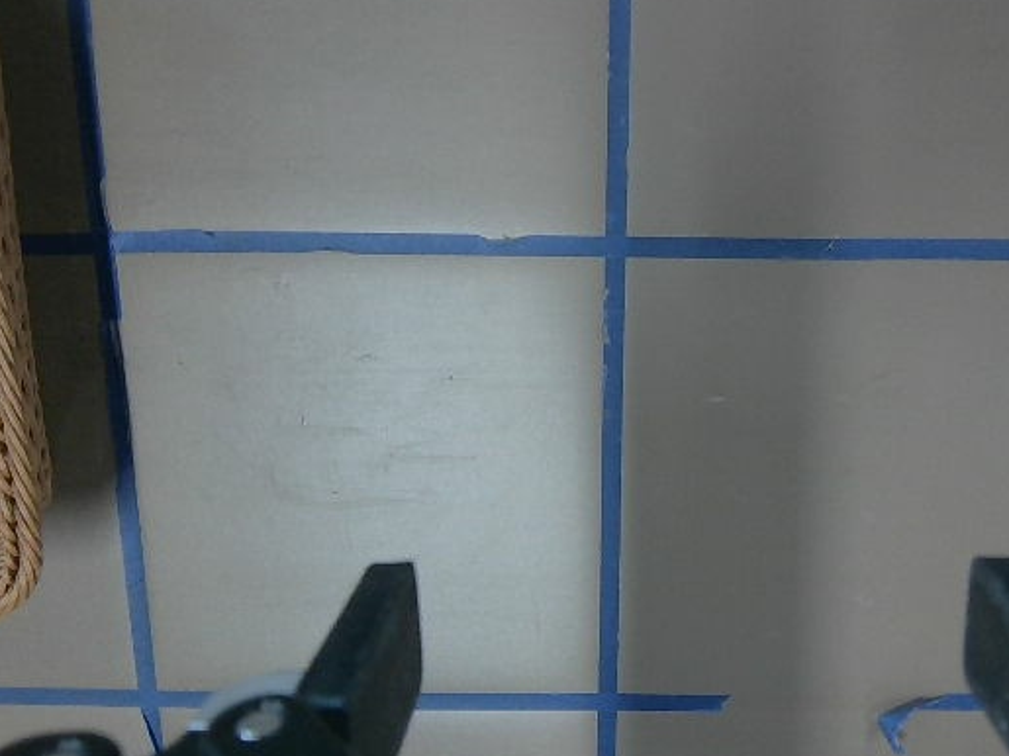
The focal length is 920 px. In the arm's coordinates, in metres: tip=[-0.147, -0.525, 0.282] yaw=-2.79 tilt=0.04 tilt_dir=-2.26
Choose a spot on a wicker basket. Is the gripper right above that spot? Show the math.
Wicker basket: at (14, 441)
Spot straight below the gripper: (643, 329)
Gap right in the image: about -0.263 m
Gap up in the image: about -0.032 m
Image right, in the arm's axes = (cos(yaw), sin(yaw)) = (cos(-2.79), sin(-2.79)) = (-0.939, -0.344)
Image up, in the arm's axes = (-sin(yaw), cos(yaw)) = (0.344, -0.939)
Move = gap right * image right + gap up * image up = -0.263 * (-0.939, -0.344) + (-0.032) * (0.344, -0.939) = (0.236, 0.121) m
New position = tip + move = (-0.147, -0.525) + (0.236, 0.121) = (0.089, -0.404) m
Length of the move = sqrt(0.236^2 + 0.121^2) = 0.265 m
Lined up (within 0.02 m)? 0.265 >= 0.02, so no
